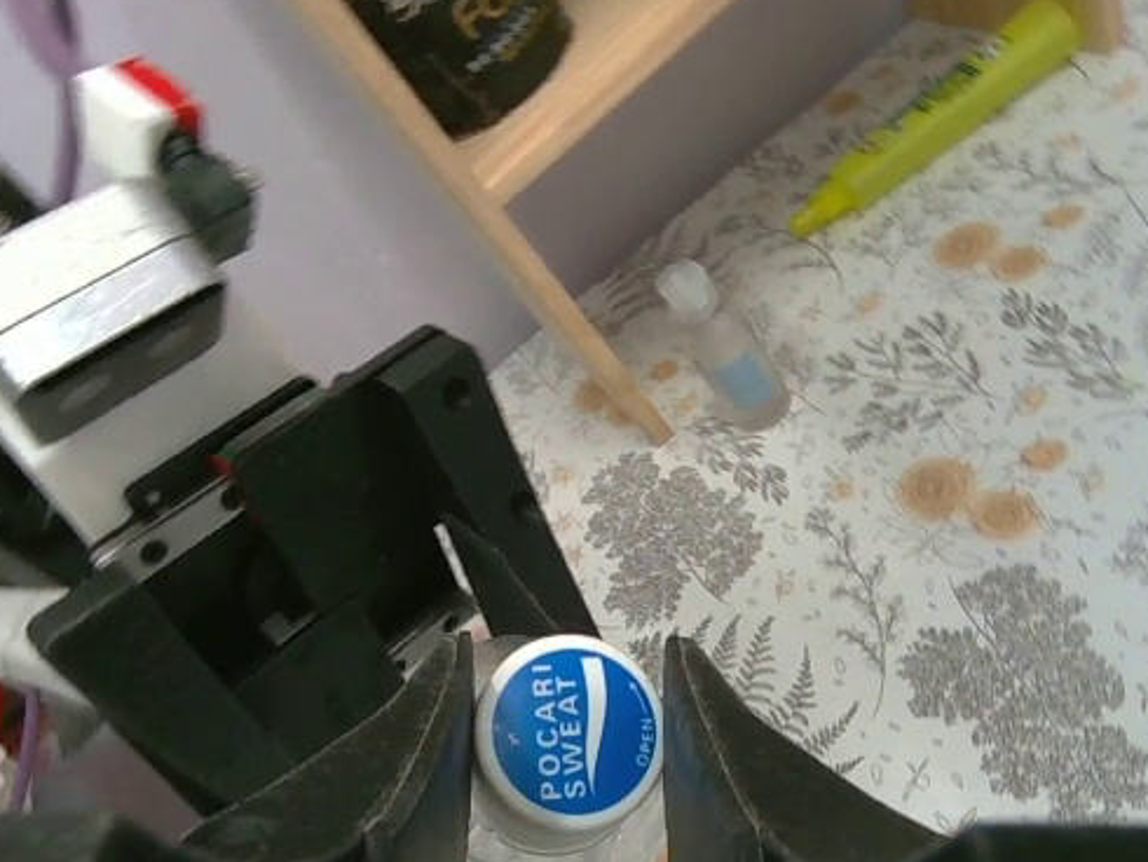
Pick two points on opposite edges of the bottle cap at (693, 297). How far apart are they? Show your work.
Actual size ≈ 3.5 cm
Edges: (672, 266), (707, 318)
Size in the image = √((707 − 672)² + (318 − 266)²) = 63 px
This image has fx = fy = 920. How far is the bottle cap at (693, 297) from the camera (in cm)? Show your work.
Depth = focal length × actual size / size in the image = 920 × 3.5 / 63 = 51.1 cm
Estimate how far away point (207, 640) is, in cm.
21.2
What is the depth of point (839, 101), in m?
0.719
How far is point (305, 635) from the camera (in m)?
0.220
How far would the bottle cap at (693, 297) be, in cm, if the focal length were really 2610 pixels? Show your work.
Depth = focal length × actual size / size in the image = 2610 × 3.5 / 63 = 145.0 cm
